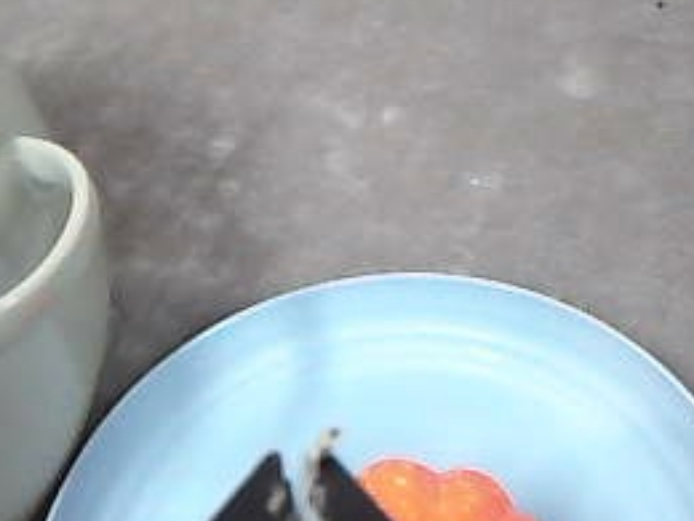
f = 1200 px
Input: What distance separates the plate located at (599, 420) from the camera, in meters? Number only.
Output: 0.365
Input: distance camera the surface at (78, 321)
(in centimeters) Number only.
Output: 35.0
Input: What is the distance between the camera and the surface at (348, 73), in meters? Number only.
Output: 0.501
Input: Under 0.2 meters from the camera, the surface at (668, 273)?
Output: No
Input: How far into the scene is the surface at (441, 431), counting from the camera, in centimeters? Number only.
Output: 37.8
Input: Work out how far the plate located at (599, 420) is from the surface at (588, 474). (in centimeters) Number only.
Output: 1.7
